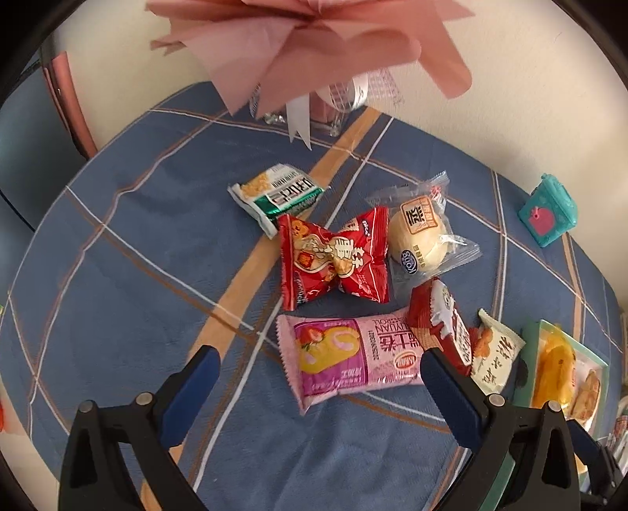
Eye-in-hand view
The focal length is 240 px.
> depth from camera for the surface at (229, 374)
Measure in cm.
Approximately 15.5 centimeters
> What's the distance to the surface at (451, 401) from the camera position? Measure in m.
Approximately 0.072 meters
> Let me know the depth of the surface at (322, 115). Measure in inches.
Approximately 10.4 inches
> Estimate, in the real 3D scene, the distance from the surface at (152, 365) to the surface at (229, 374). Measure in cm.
Approximately 6.6 centimeters
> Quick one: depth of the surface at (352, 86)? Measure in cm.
Approximately 15.3 centimeters
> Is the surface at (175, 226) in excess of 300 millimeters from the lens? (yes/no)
No
